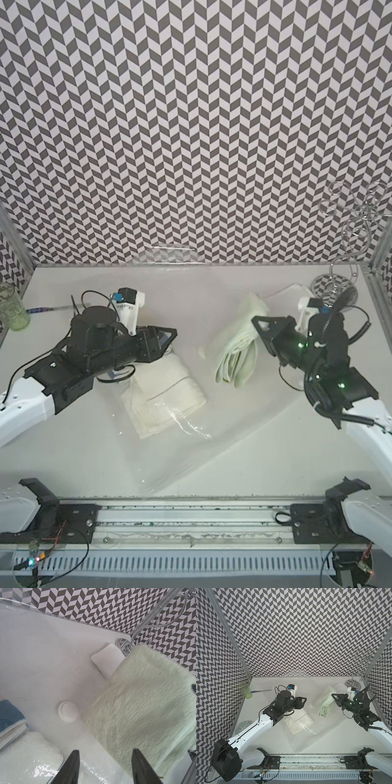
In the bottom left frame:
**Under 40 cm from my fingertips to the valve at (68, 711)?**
yes

